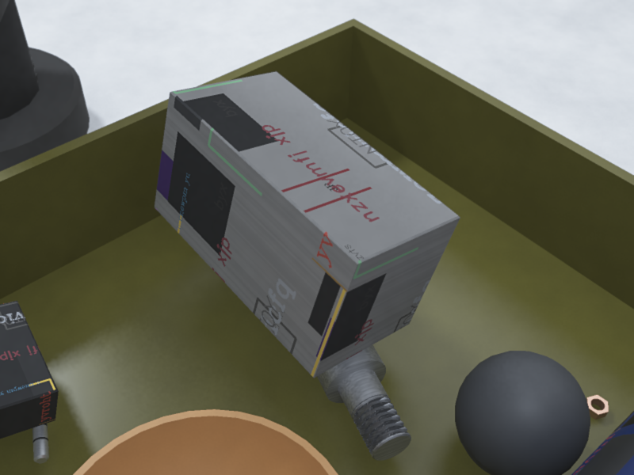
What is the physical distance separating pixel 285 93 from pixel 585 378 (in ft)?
0.68

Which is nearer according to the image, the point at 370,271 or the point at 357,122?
the point at 370,271

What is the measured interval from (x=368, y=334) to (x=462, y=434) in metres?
0.06

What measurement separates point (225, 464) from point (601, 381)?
0.19 metres

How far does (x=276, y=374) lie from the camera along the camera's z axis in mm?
360

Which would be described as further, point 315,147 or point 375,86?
point 375,86

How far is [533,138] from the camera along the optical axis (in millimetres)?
393

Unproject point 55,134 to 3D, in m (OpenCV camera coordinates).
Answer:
(-0.165, -0.065, 0.453)

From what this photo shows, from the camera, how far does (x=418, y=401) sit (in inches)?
13.80

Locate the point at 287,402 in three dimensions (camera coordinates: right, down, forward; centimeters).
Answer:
(-1.4, 8.0, 34.8)

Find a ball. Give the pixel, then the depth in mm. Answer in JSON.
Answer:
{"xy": [522, 416], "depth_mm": 288}

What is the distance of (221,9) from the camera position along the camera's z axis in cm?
62.5

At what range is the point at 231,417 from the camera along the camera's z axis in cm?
29.5

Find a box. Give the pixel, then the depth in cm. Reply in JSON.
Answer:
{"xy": [298, 215], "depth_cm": 28.9}

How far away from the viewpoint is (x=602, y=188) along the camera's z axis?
0.37 metres

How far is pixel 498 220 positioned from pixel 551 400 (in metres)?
0.17

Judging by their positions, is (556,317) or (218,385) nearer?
(218,385)

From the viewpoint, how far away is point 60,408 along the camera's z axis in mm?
343

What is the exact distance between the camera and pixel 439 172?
46.5 centimetres
